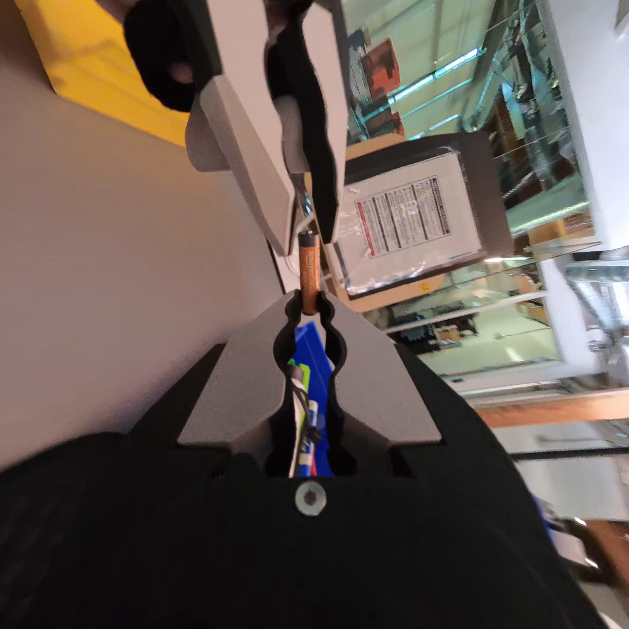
Give me the range from the camera to the slim orange battery near (x=309, y=276). 13.2 centimeters
How far is point (x=44, y=140) from me, looking through this camera? 25.4 centimeters
what's the gap in depth from point (x=296, y=107) to point (x=17, y=308) 7.4 centimeters
Is it point (x=533, y=86) or point (x=293, y=5) that's closer to the camera? point (x=293, y=5)
Could you estimate how far point (x=516, y=20) is from the camera? 290.1 centimeters
